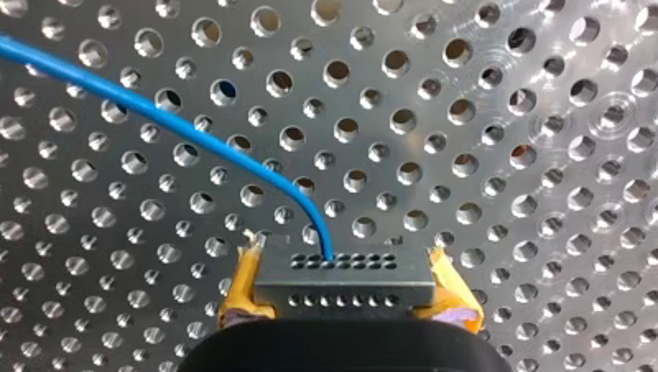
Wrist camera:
Query: Give me the range from the camera to the grey multi-hole connector at (344, 297). [cm]
Result: 11
Query: Can you tell me which is farther away, the spot at pixel (421, 168) or the spot at pixel (349, 285)?
Result: spot at pixel (421, 168)
Query: Give me the range from the camera to the spot at pixel (476, 362). [cm]
Result: 8
Query: Tell me the distance from the viewpoint to the spot at pixel (101, 134). [cm]
Result: 18
Query: In three-dimensional space, how far apart are the spot at pixel (500, 201) and the grey multi-hole connector at (344, 297) (cm)?
Result: 10
Query: How far do you reckon the spot at pixel (124, 40) is from the spot at pixel (101, 134) (cm)?
Result: 4
